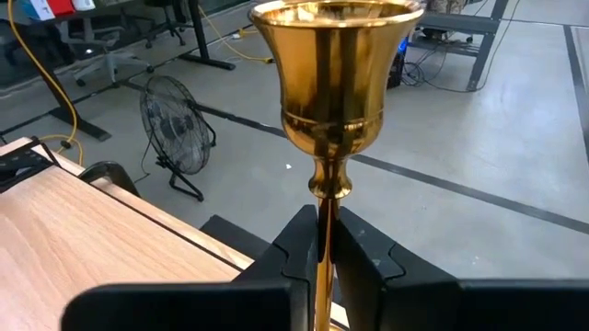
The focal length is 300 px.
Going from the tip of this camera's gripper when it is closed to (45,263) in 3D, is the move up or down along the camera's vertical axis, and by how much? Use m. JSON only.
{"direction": "down", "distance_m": 0.058}

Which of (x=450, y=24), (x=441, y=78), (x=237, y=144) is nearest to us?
(x=237, y=144)

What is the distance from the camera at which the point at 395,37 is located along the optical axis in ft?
0.23

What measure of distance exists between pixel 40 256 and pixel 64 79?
10.877 ft

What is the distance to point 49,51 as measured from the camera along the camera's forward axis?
2.60 meters

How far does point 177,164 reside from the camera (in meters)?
1.50

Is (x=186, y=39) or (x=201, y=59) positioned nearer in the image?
(x=201, y=59)

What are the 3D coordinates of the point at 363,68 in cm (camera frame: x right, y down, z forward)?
(1.5, -2.4, 7.2)

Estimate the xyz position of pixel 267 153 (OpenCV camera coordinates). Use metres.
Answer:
(-0.204, -0.082, 1.830)

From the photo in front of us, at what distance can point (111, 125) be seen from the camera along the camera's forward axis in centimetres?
212.9

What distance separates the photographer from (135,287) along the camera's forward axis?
3.4 cm

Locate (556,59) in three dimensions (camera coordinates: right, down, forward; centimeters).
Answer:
(226.7, -95.2, 262.8)

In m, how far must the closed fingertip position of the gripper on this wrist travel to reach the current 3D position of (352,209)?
1.34

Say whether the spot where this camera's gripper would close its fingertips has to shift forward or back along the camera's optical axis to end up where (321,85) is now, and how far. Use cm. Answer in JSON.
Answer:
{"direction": "back", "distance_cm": 3.5}

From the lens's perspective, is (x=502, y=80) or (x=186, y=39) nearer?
(x=502, y=80)

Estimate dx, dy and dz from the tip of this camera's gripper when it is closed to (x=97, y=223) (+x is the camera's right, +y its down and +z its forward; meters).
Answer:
(-0.190, 0.032, 0.151)

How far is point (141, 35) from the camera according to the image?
3.23 m

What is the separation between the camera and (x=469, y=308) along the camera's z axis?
36mm

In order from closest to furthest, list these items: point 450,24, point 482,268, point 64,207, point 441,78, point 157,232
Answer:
point 157,232 → point 64,207 → point 482,268 → point 450,24 → point 441,78

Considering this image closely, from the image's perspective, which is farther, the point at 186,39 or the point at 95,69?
the point at 186,39

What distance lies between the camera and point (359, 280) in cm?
7.2

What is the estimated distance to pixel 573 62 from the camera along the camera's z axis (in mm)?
2585

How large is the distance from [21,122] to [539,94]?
389.5 centimetres

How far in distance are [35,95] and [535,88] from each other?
4.12m

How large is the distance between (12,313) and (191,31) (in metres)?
3.98

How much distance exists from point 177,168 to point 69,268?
4.363 feet
